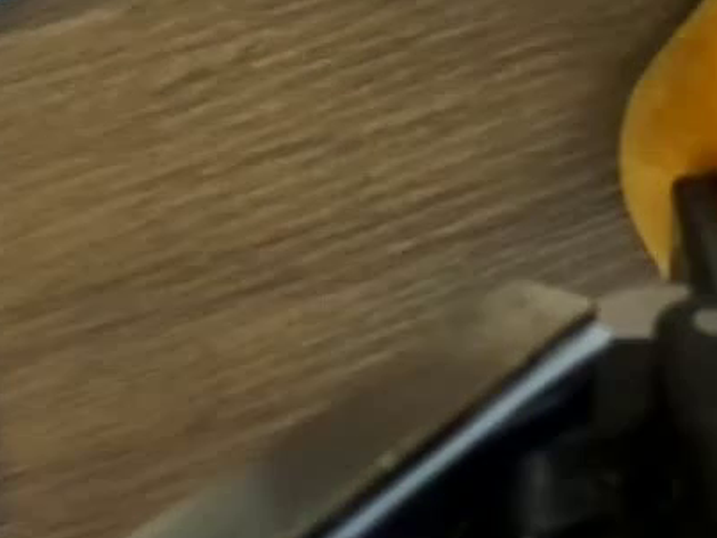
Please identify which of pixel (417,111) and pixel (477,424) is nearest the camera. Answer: pixel (477,424)
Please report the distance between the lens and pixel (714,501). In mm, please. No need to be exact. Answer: 95mm
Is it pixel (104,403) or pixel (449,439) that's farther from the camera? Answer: pixel (104,403)
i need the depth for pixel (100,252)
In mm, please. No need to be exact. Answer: 204mm
